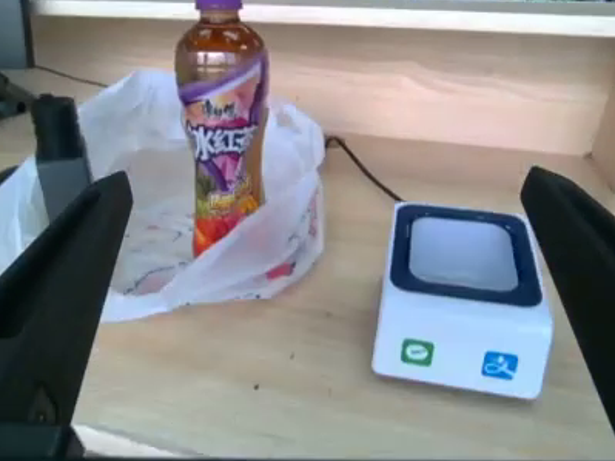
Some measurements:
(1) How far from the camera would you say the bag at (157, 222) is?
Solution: 47.3 centimetres
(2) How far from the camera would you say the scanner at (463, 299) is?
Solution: 28.9 centimetres
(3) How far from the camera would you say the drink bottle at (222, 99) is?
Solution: 32.2 centimetres
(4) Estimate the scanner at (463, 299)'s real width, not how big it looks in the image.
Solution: 9.3 centimetres
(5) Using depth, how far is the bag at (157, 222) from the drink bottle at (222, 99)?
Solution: 19.2 centimetres
